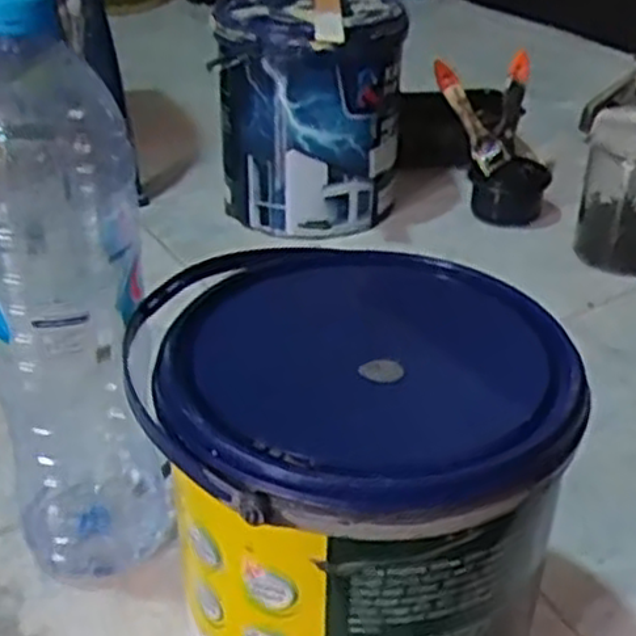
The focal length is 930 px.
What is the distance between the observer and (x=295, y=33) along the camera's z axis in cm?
78.4

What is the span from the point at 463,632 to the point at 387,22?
1.959ft

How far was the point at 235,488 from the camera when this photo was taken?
333 millimetres

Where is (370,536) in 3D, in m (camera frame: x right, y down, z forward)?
(0.019, 0.078, 0.329)

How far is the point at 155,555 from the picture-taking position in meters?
0.54

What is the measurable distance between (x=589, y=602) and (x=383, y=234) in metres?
0.47

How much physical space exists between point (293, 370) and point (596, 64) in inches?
49.94

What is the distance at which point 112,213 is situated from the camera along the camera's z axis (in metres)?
0.47

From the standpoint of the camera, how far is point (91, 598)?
51.9 cm

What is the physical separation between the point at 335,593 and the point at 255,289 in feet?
0.49

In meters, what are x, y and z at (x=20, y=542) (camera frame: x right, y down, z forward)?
(-0.181, 0.137, 0.556)

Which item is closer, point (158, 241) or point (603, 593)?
point (603, 593)

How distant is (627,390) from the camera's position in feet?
2.30

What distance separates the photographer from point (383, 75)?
2.761 feet

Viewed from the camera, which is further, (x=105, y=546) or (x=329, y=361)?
(x=105, y=546)

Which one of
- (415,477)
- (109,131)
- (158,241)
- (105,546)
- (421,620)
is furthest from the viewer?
(158,241)

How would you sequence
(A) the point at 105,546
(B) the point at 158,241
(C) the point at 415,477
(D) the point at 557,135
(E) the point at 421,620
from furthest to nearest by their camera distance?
(D) the point at 557,135 > (B) the point at 158,241 > (A) the point at 105,546 > (E) the point at 421,620 > (C) the point at 415,477

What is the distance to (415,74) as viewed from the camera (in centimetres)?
146.7

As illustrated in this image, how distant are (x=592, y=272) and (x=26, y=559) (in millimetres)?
551

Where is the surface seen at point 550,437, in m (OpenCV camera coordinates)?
(0.087, 0.045, 0.350)

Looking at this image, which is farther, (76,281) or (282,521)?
(76,281)

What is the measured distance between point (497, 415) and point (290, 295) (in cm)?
12.2

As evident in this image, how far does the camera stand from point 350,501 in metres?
0.32
